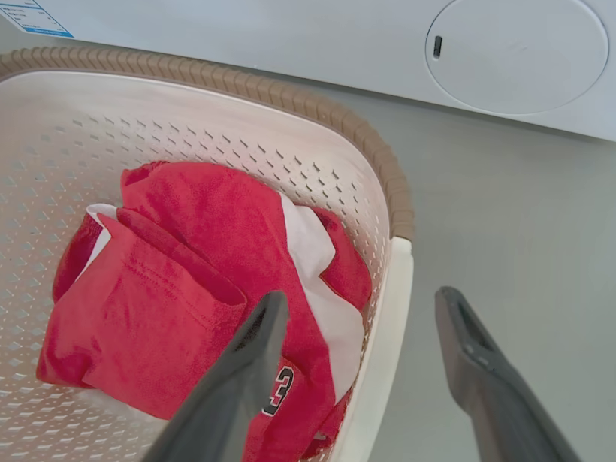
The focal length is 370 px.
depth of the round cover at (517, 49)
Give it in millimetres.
The camera is 209 millimetres from the round cover at (517, 49).
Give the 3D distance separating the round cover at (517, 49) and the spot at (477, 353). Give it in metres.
Straight line: 0.213 metres.
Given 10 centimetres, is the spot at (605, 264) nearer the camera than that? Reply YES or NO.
NO
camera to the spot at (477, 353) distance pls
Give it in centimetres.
Roughly 7.3 centimetres from the viewpoint.
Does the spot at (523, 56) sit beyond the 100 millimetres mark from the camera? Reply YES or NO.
YES
